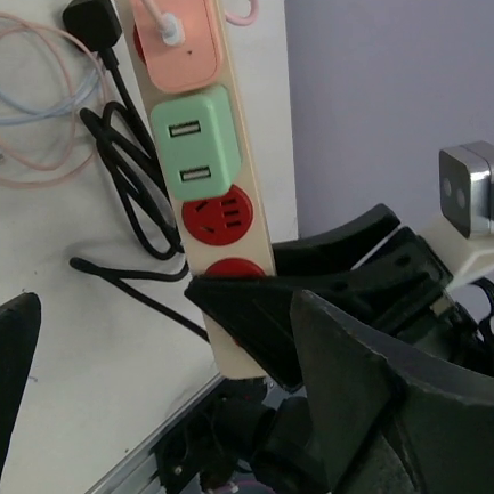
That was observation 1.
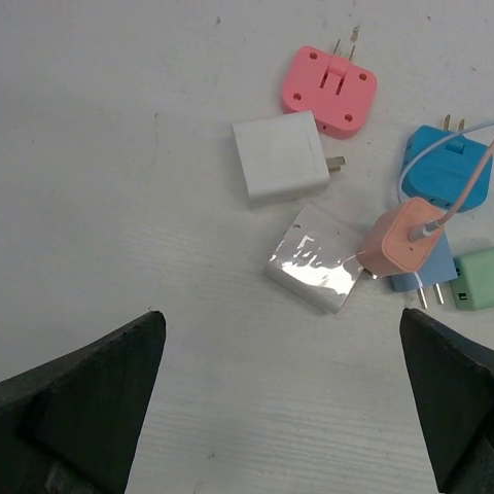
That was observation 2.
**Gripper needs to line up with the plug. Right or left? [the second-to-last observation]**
left

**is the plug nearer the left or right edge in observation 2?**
right

